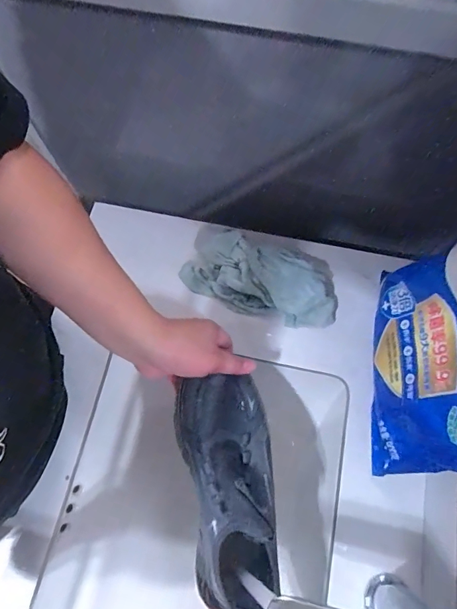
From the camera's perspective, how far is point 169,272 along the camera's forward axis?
522mm

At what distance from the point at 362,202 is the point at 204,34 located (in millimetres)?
292

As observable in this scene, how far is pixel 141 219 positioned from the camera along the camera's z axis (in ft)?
1.776

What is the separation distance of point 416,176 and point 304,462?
1.301 feet

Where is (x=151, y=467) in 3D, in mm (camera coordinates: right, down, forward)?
(-106, 225, 524)

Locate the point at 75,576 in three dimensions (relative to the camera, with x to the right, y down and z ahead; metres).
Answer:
(-0.182, 0.324, 0.452)

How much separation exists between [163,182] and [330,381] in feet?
1.368

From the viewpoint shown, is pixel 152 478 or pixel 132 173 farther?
pixel 132 173

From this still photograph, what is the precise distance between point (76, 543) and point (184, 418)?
22.4 centimetres

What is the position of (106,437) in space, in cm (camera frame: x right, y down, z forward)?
(-15.8, 17.2, 49.2)

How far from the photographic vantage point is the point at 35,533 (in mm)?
419

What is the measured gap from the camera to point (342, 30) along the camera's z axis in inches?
10.96

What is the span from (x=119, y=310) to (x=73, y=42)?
0.879 feet

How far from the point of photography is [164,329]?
15.00 inches

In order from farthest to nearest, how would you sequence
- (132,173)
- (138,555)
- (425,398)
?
(132,173)
(138,555)
(425,398)

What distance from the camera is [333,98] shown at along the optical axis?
14.57 inches

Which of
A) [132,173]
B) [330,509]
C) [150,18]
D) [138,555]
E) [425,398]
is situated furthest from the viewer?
[132,173]

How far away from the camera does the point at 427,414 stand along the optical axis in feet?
1.194

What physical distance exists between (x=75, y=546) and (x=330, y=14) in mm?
591

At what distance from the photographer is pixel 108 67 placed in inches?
16.02

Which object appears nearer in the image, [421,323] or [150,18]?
[150,18]

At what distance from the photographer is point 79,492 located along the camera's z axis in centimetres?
46.7

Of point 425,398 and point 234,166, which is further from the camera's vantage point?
point 234,166
